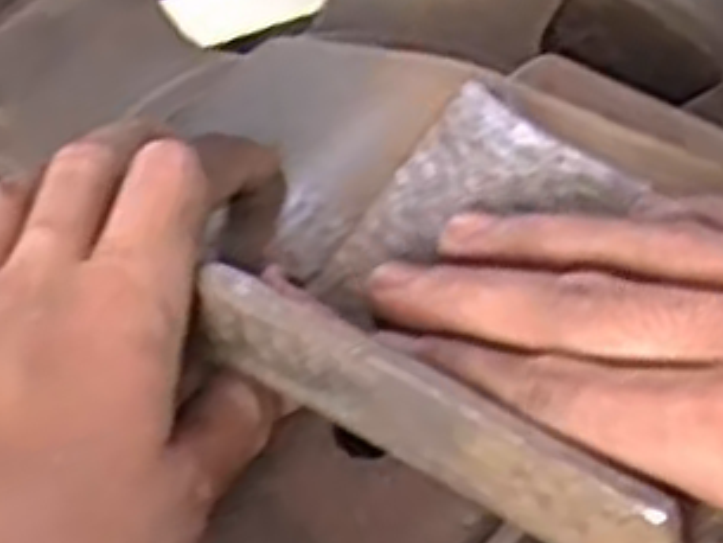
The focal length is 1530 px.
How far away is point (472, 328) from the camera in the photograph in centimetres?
30.1

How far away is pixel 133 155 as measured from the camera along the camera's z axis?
1.074 feet

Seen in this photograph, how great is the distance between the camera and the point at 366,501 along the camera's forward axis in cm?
34.6

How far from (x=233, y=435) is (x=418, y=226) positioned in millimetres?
64

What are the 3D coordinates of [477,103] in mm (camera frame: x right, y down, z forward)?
(27, -39, 355)

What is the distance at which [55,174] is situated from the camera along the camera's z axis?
1.093ft

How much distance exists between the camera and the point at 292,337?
0.306 m

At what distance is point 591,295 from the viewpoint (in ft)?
0.955

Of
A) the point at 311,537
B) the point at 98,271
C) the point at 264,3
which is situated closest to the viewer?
the point at 98,271

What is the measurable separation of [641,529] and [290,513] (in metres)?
0.104

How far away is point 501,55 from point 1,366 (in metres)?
0.216

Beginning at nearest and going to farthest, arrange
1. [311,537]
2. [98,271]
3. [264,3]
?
1. [98,271]
2. [311,537]
3. [264,3]

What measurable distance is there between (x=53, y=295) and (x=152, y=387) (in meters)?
0.028

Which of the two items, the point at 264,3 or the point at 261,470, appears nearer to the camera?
the point at 261,470

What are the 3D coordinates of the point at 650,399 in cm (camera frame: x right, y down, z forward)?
(5.0, 2.2, 26.9)

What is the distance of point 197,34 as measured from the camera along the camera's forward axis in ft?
1.457

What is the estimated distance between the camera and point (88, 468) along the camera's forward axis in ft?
0.895

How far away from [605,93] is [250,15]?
0.347 feet

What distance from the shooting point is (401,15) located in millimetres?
462

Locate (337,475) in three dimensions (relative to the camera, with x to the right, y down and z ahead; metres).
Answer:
(-0.005, 0.047, 0.352)

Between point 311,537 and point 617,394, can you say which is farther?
point 311,537

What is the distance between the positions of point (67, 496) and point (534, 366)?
89mm

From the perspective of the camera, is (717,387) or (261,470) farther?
(261,470)
